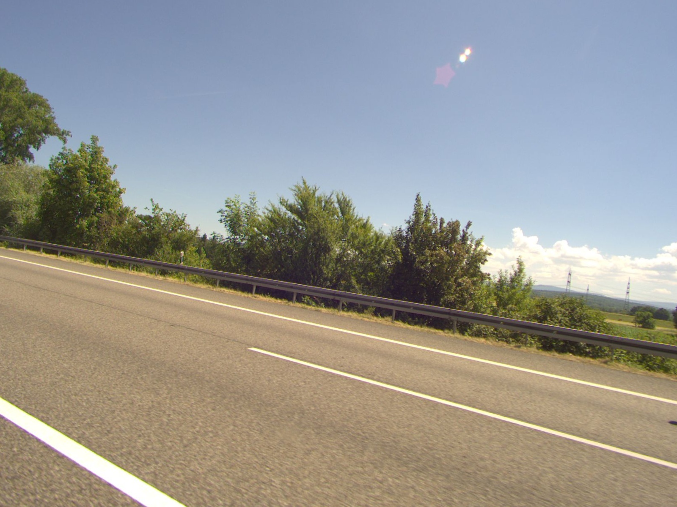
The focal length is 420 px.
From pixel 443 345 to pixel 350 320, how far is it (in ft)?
11.3

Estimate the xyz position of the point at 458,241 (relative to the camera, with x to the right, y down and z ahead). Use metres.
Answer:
(4.46, -0.43, 15.75)

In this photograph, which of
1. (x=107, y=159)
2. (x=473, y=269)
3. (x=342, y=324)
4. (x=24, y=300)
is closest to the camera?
(x=24, y=300)

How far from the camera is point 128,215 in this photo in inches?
1053

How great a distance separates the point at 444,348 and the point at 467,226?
298 inches

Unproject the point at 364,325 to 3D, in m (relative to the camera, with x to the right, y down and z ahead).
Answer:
(0.77, 2.03, 12.28)

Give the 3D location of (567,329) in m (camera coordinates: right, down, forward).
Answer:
(7.36, 2.37, 13.64)

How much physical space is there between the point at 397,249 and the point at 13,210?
31664 millimetres

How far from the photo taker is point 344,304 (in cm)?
1777

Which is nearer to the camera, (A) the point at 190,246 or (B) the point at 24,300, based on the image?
(B) the point at 24,300

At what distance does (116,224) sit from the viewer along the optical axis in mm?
27660

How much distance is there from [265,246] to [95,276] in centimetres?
716

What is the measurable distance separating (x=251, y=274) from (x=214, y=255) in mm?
1936

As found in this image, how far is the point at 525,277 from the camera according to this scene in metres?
16.9

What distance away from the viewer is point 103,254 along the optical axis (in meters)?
25.7

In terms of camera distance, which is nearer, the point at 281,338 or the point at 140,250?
the point at 281,338

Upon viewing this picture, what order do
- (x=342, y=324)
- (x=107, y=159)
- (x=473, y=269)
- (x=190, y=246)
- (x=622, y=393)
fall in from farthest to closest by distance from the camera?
(x=107, y=159)
(x=190, y=246)
(x=473, y=269)
(x=342, y=324)
(x=622, y=393)

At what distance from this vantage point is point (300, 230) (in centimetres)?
2264

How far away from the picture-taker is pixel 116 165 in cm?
2954

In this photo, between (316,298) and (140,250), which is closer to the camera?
(316,298)

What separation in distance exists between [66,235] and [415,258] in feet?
81.2

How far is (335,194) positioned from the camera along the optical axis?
1992 cm

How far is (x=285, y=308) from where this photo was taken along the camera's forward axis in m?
13.8
